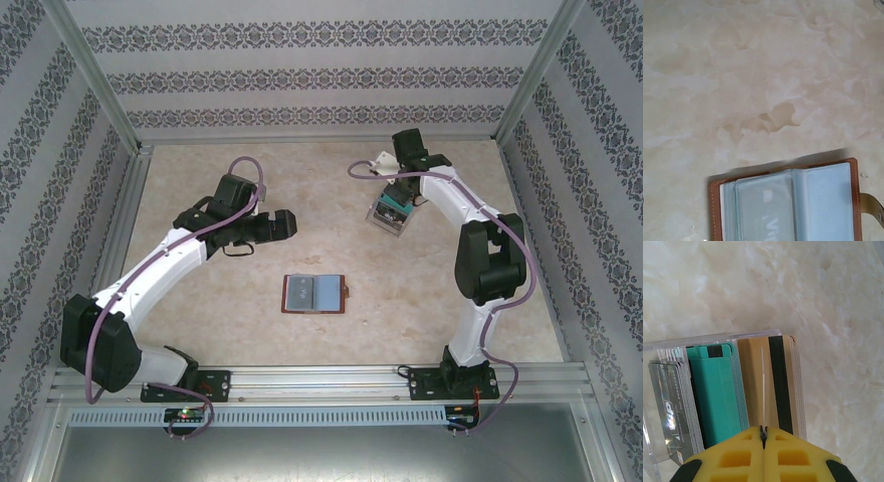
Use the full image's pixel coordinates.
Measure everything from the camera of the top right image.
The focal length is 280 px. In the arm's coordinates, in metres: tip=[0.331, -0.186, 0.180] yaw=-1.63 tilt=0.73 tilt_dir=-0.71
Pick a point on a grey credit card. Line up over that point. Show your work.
Grey credit card: at (762, 217)
Going straight down, the gripper lands at: (685, 144)
Gap right in the image ~ 0.068 m
Gap up in the image ~ -0.066 m
Image right, in the arm's axes = (cos(yaw), sin(yaw)) = (cos(-1.63), sin(-1.63)) = (-0.059, -0.998)
Image up, in the arm's axes = (-sin(yaw), cos(yaw)) = (0.998, -0.059)
Move = gap right * image right + gap up * image up = 0.068 * (-0.059, -0.998) + (-0.066) * (0.998, -0.059) = (-0.070, -0.064) m
New position = tip + move = (0.331, -0.186) + (-0.070, -0.064) = (0.261, -0.250) m
Distance to move = sqrt((-0.070)**2 + (-0.064)**2) = 0.095 m
Lined up before moving (within 0.02 m)? 0.095 >= 0.02, so no
